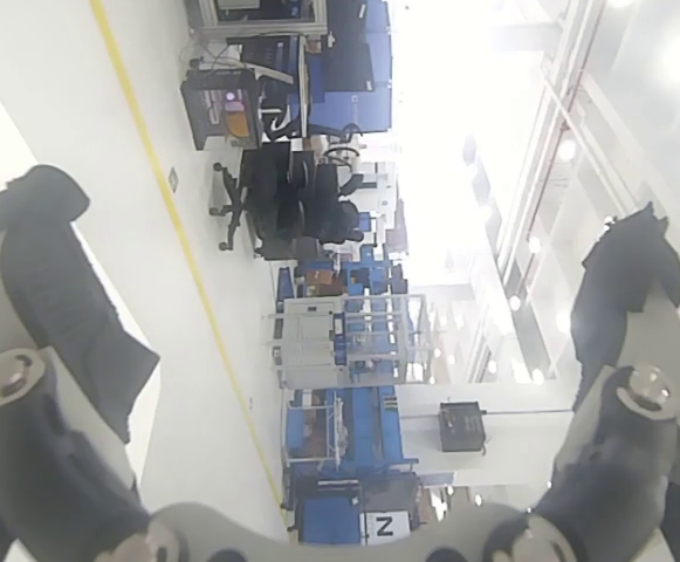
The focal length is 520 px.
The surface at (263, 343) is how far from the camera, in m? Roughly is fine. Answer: ~5.46 metres.
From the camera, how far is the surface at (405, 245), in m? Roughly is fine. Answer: ~7.06 metres.
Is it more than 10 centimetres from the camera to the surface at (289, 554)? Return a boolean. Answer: False
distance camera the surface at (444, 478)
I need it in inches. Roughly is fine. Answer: ~263 inches.
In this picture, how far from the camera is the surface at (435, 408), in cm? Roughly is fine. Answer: ~683 centimetres.
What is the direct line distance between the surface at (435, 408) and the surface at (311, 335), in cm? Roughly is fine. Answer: ~199 centimetres.
